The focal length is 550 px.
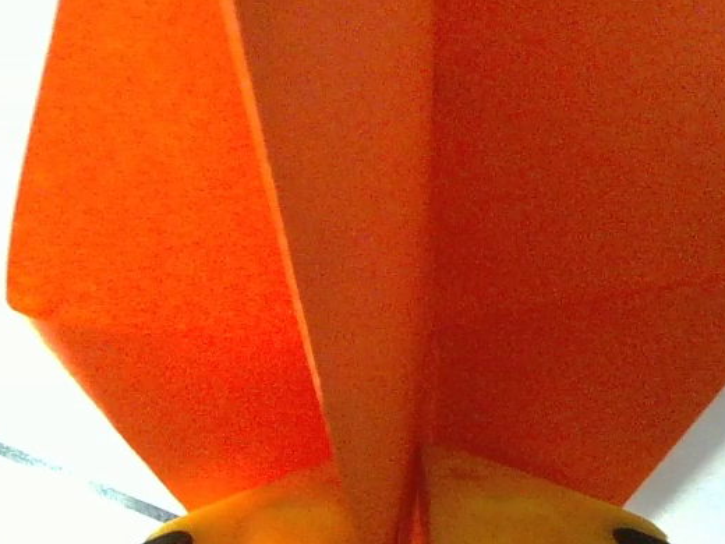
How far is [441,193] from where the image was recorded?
0.06m

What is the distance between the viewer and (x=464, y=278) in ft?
0.21

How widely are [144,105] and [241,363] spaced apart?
0.097ft

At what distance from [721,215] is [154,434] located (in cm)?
7.1

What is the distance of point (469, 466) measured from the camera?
0.08m

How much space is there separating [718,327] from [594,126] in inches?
1.09

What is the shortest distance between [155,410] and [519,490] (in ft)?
0.15

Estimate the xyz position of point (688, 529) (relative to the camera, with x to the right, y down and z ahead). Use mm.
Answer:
(58, 46, 94)

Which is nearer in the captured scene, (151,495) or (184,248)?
(184,248)

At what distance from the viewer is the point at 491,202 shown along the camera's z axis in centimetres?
6.1

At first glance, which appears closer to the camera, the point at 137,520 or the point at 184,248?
the point at 184,248

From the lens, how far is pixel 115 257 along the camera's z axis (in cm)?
5.7

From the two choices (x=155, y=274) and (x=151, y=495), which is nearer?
(x=155, y=274)

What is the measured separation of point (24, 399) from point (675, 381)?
0.12m

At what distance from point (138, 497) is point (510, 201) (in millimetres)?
105

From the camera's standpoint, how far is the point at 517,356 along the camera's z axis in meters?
0.07

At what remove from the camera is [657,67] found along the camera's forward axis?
0.06 meters

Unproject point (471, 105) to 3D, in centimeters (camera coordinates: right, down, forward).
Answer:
(1.2, -1.8, 6.0)

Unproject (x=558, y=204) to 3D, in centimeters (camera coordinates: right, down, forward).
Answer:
(2.2, -0.7, 6.0)

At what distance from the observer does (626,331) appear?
63mm

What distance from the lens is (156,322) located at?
0.06 m
